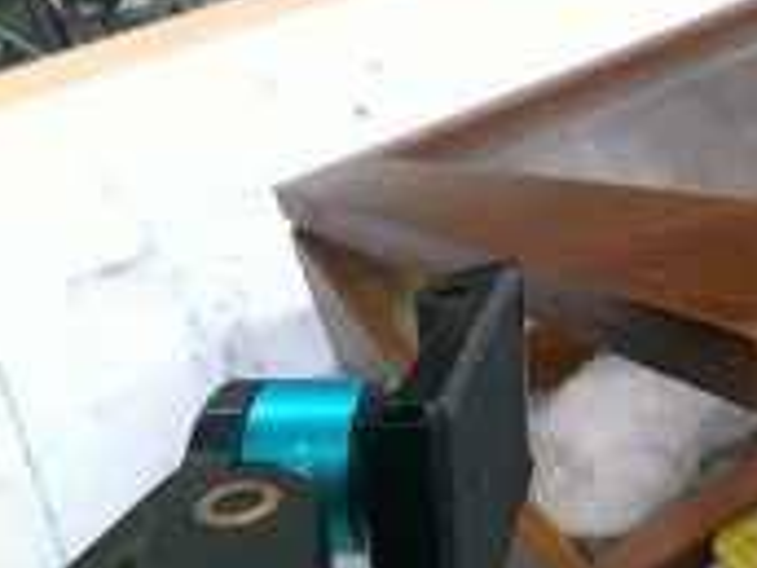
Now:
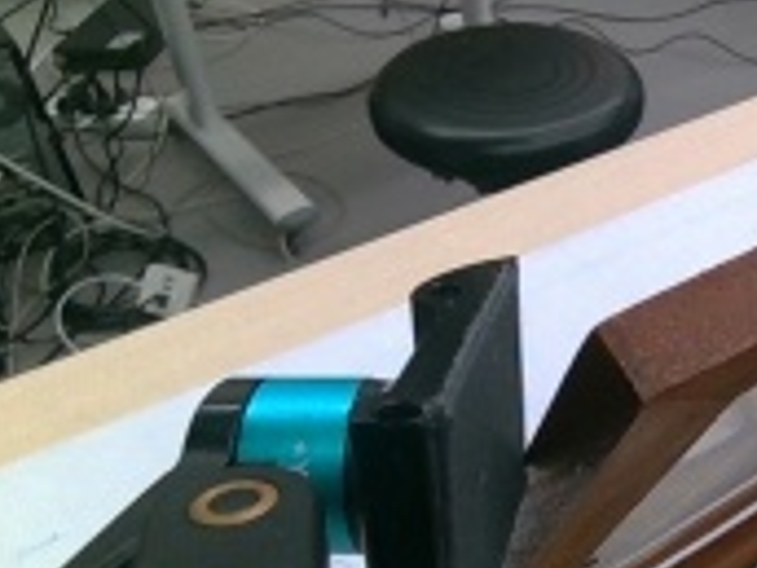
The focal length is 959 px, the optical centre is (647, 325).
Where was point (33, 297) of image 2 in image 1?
hidden
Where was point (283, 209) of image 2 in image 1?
hidden
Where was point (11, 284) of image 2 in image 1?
hidden
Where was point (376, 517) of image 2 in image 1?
on the gripper
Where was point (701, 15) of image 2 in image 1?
out of view
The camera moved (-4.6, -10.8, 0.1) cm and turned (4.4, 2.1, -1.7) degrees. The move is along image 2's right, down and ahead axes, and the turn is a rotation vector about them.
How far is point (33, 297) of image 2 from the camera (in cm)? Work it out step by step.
In image 1: hidden, so can't triangulate
Depth by eye: about 147.1 cm
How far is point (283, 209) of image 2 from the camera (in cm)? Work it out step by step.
In image 1: hidden, so can't triangulate
Depth by eye: about 156.3 cm
